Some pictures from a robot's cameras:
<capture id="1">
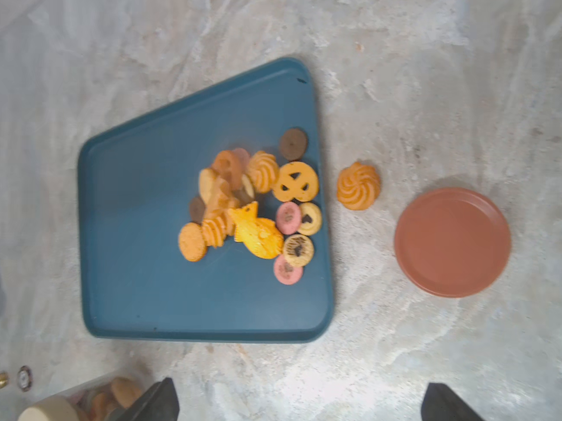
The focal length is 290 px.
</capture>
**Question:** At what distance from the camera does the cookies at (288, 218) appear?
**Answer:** 290 mm

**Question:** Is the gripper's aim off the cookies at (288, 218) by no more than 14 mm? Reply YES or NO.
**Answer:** NO

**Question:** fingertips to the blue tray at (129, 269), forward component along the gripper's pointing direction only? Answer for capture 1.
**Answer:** 268 mm

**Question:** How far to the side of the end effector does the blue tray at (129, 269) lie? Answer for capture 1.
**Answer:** Left by 232 mm

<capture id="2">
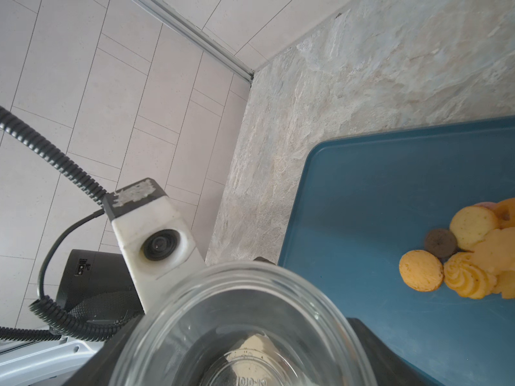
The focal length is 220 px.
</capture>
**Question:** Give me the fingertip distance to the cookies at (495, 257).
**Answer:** 238 mm

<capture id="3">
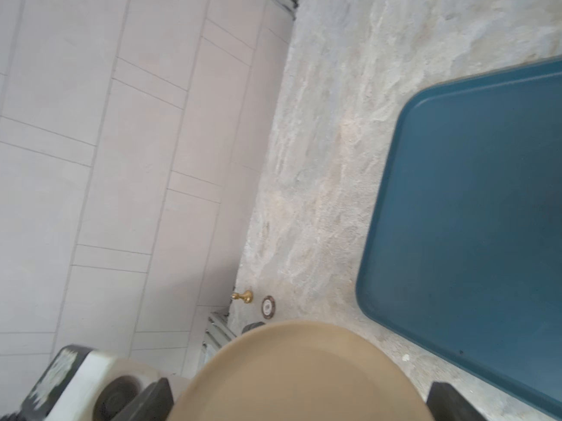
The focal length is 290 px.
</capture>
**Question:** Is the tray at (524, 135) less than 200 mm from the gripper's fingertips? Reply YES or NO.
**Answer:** NO

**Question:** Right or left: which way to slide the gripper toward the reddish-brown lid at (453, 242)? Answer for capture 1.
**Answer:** Right

